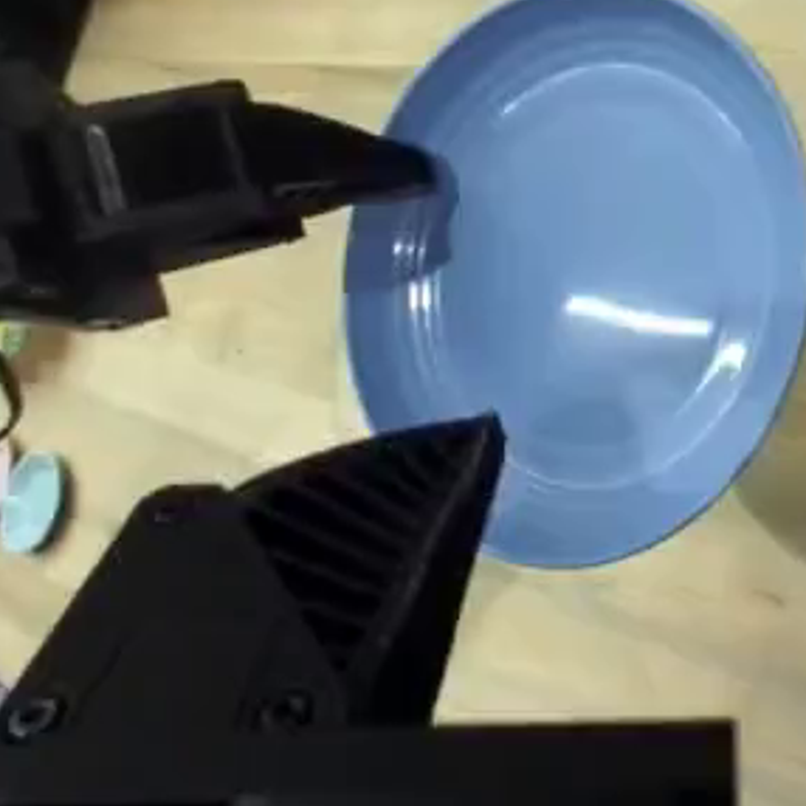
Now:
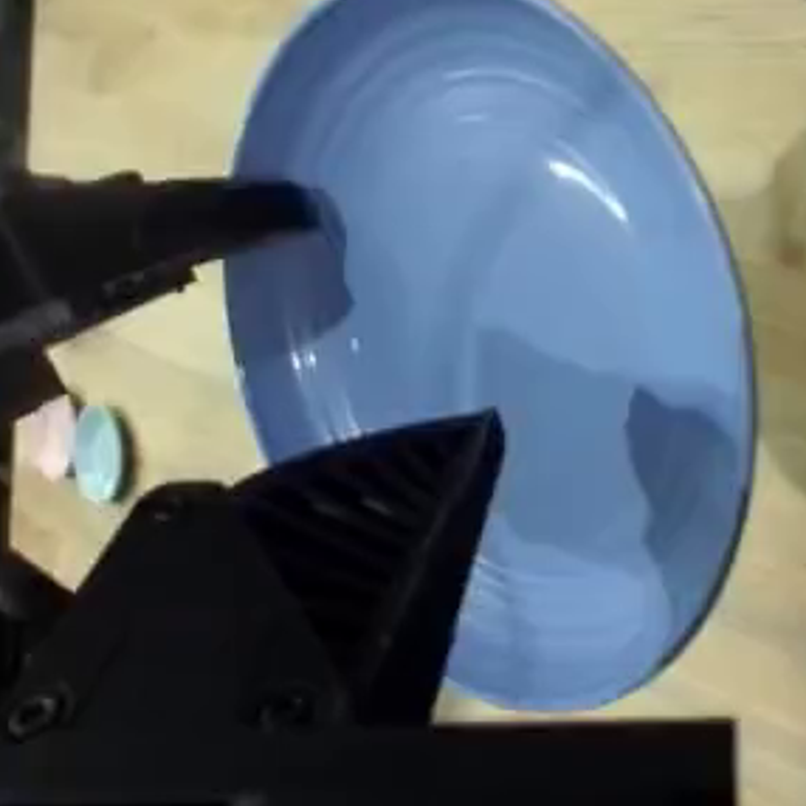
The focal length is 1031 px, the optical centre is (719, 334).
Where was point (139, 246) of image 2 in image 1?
[319, 162]
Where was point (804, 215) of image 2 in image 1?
hidden
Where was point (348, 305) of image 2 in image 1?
[446, 259]
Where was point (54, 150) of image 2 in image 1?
hidden
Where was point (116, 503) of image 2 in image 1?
[39, 552]
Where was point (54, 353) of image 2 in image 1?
[5, 401]
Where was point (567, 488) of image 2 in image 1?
[627, 394]
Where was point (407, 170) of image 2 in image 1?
[528, 144]
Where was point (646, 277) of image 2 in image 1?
[724, 219]
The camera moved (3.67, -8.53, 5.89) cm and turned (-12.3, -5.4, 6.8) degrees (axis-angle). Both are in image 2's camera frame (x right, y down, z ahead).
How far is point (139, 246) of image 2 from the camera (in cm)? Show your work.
Same point in image 1: (319, 162)
Lens distortion: small
With the camera's turn undone = (319, 162) rotated by (12.3, 5.4, -6.8) degrees = (378, -22)
Parallax in y = -22 - 246 = -268 px
Pixels from centre = -22 - 334 = -356 px
Depth = (focal length * move down - pixels from centre * move ahead) / parallax = (1031 * (-8.53) - (-356) * 5.89) / (-268) = (-8794.43 - (-2096.84)) / (-268) = -6697.59 / (-268) = 25.0 cm
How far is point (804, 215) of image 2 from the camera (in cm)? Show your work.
Same point in image 1: hidden, so can't triangulate
Estimated depth: about 42.5 cm
